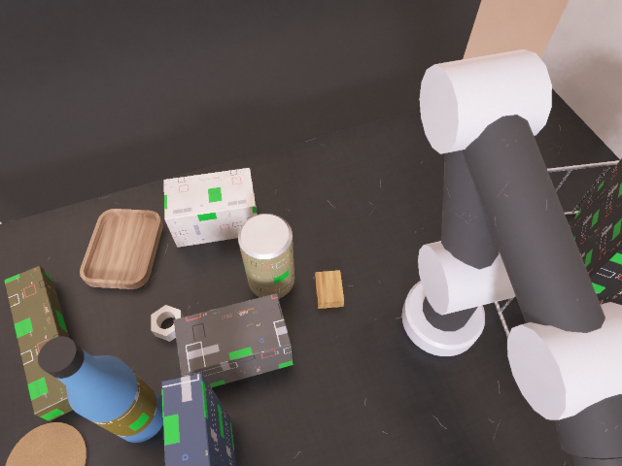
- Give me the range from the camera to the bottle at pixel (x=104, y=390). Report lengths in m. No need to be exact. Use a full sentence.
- The range from the camera to the bottle at pixel (x=104, y=390) is 0.44 meters.
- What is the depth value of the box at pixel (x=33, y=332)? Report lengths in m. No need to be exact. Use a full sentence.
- The distance from the camera to the box at pixel (x=33, y=332) is 0.60 meters.
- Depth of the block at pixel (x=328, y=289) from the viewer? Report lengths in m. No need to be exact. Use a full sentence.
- The z-distance from the camera to the block at pixel (x=328, y=289) is 0.66 meters.
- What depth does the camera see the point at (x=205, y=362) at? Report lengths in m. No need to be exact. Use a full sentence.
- From the viewpoint of this photo, the point at (x=205, y=362) is 0.54 meters away.
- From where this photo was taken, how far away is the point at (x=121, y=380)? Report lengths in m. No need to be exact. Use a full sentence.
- In camera coordinates, the point at (x=121, y=380) has a depth of 0.46 meters.
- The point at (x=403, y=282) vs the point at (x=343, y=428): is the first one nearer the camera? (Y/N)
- N
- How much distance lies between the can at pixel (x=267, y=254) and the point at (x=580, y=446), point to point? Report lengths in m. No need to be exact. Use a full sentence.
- The Euclidean distance from the can at pixel (x=267, y=254) to the point at (x=580, y=446) measures 0.35 meters.
